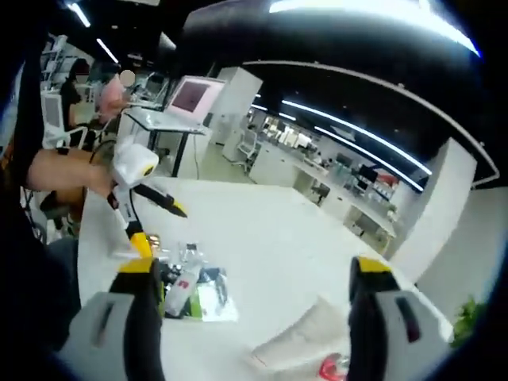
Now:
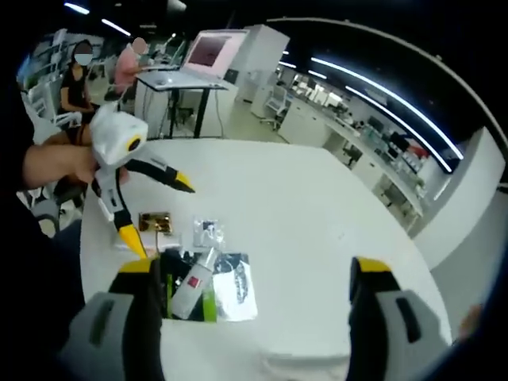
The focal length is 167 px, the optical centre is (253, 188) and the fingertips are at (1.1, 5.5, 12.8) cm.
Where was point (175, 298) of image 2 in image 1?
[167, 299]
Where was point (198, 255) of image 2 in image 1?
[184, 267]
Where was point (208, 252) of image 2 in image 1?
[194, 263]
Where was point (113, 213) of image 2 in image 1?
[128, 222]
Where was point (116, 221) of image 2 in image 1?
[129, 229]
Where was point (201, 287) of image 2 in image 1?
[188, 290]
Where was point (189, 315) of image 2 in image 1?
[179, 312]
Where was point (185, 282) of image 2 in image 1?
[175, 285]
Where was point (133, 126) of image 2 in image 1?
[148, 157]
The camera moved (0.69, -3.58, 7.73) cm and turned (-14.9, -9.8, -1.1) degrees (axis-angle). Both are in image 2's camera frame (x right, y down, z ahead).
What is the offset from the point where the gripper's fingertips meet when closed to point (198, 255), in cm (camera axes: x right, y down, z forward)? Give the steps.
Same point in image 1: (184, 267)
Lens distortion: too large to triangulate
Estimated depth ~ 24.7 cm
Right of the camera ~ -9.1 cm
Down from the camera ~ 10.9 cm
Offset = (right, down, depth) - fingertips = (-9.1, 10.9, 24.7) - (1.1, 5.5, 12.8) = (-10.2, 5.4, 11.9) cm
Between the fingers? no
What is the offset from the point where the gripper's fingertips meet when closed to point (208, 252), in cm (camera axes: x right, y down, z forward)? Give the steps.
Same point in image 1: (194, 263)
Lens distortion: too large to triangulate
Estimated depth ~ 23.4 cm
Right of the camera ~ -6.8 cm
Down from the camera ~ 9.8 cm
Offset = (right, down, depth) - fingertips = (-6.8, 9.8, 23.4) - (1.1, 5.5, 12.8) = (-7.9, 4.3, 10.6) cm
Between the fingers? no
